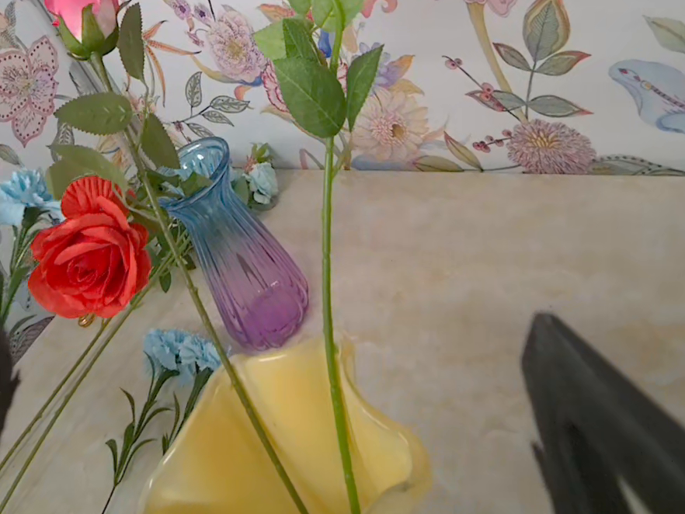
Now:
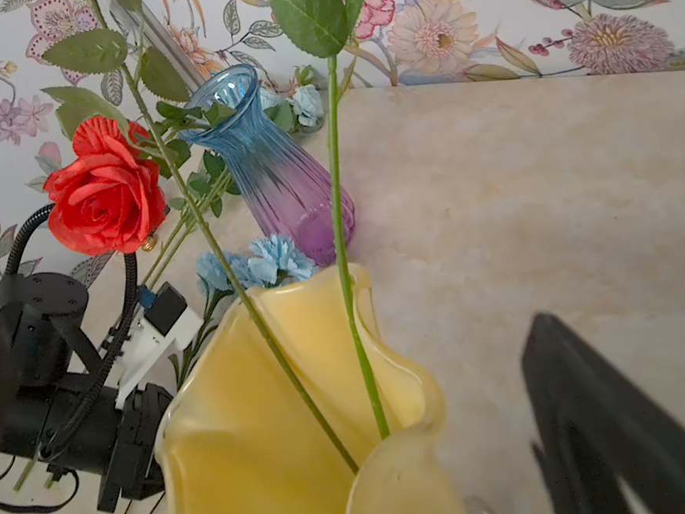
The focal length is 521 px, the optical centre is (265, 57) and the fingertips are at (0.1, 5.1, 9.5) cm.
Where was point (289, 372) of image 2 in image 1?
[265, 443]
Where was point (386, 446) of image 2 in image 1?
[378, 502]
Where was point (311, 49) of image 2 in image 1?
[313, 129]
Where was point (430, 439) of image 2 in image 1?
[415, 499]
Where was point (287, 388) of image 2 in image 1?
[263, 460]
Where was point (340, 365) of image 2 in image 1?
[315, 436]
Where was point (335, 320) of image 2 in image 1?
[316, 388]
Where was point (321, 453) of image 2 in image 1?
out of view
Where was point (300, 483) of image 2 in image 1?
out of view
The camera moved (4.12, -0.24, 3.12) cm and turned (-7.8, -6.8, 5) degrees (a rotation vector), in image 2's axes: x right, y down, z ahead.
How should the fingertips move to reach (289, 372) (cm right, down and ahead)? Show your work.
Match in image 1: (265, 443)
Lens distortion: small
Without the rotation = (265, 443) rotated by (7.8, 6.8, -5) degrees = (353, 342)
Shift in x = 353 - 289 = 64 px
Pixels from centre = 353 - 265 = 88 px
Depth = (focal length * move right - pixels from centre * move ahead) / shift = (521 * 4.12 - 88 * 3.12) / 64 = (2146.52 - 274.56) / 64 = 1871.96 / 64 = 29.2 cm
Right of the camera ~ 1.3 cm
Down from the camera ~ 16.5 cm
From the fingertips = (right, down, depth) - fingertips = (1.3, 16.5, 29.2) - (0.1, 5.1, 9.5) = (1.2, 11.4, 19.7) cm
Between the fingers? no
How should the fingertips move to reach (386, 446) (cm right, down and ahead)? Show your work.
Match in image 1: (378, 502)
Lens distortion: small
Without the rotation = (378, 502) rotated by (7.8, 6.8, -5) degrees = (464, 391)
Shift in x = 464 - 386 = 78 px
Pixels from centre = 464 - 265 = 199 px
Depth = (focal length * move right - pixels from centre * move ahead) / shift = (521 * 4.12 - 199 * 3.12) / 78 = (2146.52 - 620.88) / 78 = 1525.64 / 78 = 19.6 cm
Right of the camera ~ 4.6 cm
Down from the camera ~ 13.7 cm
From the fingertips = (right, down, depth) - fingertips = (4.6, 13.7, 19.6) - (0.1, 5.1, 9.5) = (4.5, 8.6, 10.1) cm
Between the fingers? no
